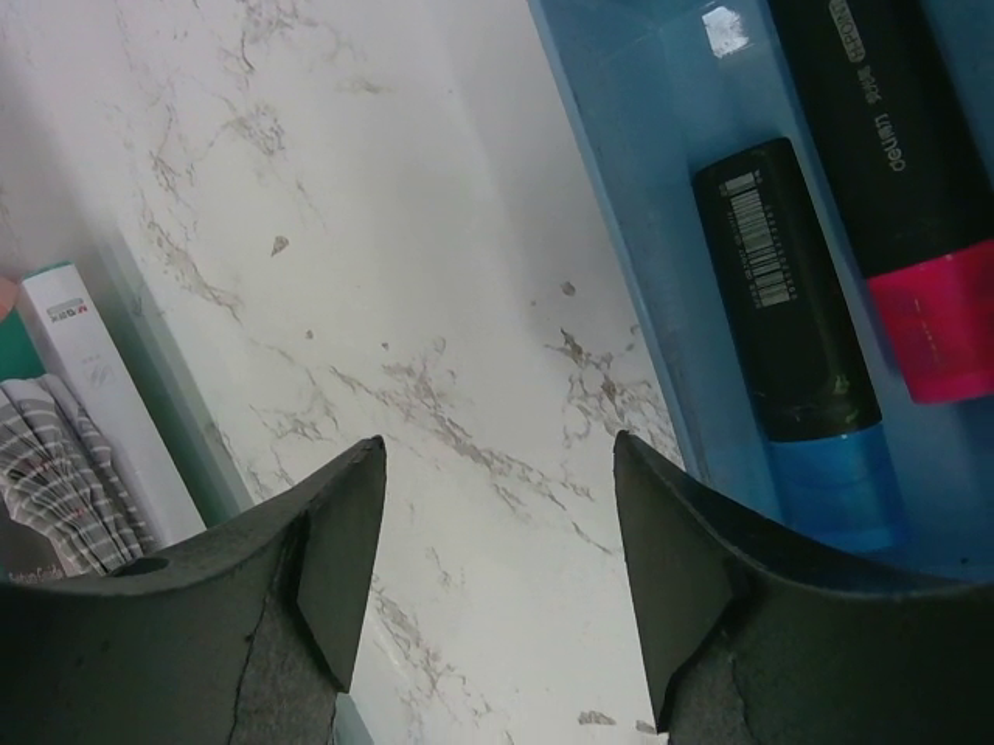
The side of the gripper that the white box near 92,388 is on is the left.
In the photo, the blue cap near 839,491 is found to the right of the gripper.
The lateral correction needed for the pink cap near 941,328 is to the right.
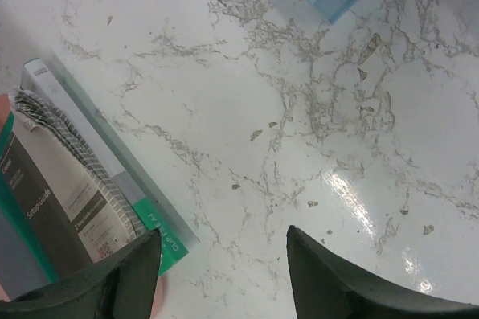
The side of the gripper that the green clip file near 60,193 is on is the left.
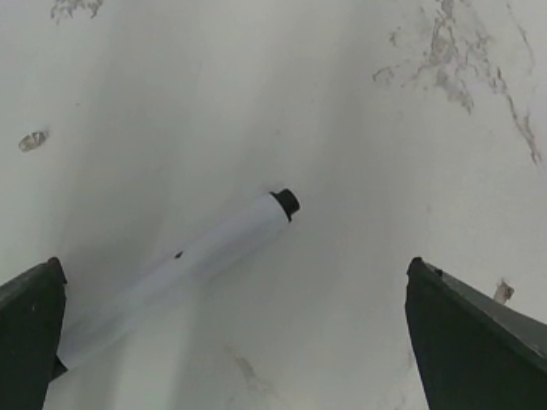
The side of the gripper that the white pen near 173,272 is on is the left.
